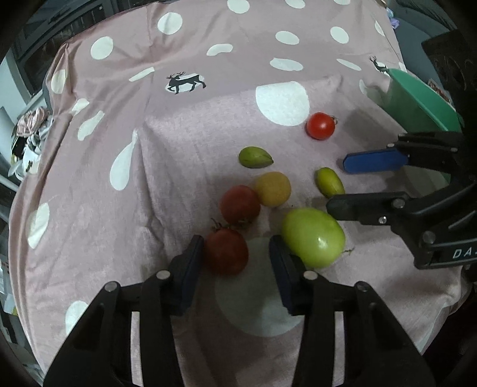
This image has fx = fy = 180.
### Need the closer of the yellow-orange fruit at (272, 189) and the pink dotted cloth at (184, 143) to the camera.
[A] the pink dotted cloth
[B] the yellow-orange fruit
B

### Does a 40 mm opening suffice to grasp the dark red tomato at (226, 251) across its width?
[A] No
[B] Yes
B

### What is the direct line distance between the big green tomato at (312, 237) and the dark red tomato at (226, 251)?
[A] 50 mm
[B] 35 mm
A

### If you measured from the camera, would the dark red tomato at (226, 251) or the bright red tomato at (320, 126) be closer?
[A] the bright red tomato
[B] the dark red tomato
B

